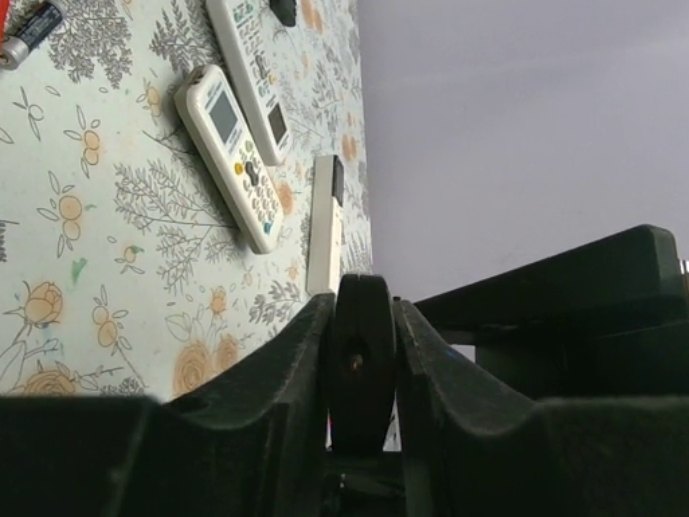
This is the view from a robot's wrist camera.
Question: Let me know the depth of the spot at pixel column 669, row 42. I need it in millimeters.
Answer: About 735 millimeters.

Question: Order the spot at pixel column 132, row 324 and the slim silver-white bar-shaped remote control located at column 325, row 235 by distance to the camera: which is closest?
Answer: It's the spot at pixel column 132, row 324.

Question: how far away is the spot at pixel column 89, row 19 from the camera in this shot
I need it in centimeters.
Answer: Close to 25.3 centimeters.

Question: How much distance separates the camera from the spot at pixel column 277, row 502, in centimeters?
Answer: The spot at pixel column 277, row 502 sits about 7.4 centimeters away.

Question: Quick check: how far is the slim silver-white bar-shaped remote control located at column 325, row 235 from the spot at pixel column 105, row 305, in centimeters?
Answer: roughly 29.5 centimeters

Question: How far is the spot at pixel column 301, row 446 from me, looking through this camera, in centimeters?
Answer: Looks like 9.8 centimeters.

